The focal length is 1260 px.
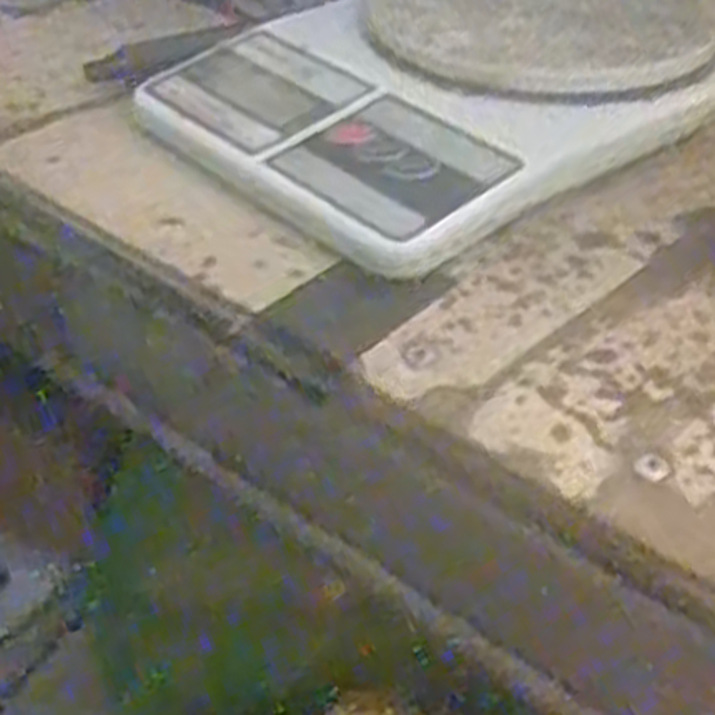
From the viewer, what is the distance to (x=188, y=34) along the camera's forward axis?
502 millimetres

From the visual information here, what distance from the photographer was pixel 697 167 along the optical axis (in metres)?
0.429

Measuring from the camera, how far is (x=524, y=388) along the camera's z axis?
336mm

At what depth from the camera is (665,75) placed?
453 mm

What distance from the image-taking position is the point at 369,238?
38.6cm

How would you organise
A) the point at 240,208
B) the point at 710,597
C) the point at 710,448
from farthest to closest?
the point at 240,208, the point at 710,448, the point at 710,597

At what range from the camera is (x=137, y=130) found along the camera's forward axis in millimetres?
458

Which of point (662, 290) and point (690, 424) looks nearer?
point (690, 424)

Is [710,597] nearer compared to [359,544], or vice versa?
[710,597]

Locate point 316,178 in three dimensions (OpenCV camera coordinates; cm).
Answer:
(-1.3, -5.8, 41.0)

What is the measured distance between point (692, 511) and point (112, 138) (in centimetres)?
26.3

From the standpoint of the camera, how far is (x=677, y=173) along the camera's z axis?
0.426 m

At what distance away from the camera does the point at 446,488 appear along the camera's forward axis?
339 millimetres

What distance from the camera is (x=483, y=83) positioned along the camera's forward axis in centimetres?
42.3

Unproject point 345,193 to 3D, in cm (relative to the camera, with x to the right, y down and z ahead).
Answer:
(-0.4, -5.3, 40.3)

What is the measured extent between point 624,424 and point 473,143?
125 millimetres

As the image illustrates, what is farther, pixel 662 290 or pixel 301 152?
pixel 301 152

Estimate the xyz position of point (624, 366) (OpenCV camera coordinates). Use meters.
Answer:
(0.074, 0.003, 0.346)

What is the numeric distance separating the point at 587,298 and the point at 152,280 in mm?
137

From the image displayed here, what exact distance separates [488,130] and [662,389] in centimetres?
11.9

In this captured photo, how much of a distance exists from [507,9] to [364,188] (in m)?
0.104

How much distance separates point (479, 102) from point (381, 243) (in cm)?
7.1

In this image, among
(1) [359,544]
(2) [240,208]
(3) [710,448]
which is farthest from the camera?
(2) [240,208]
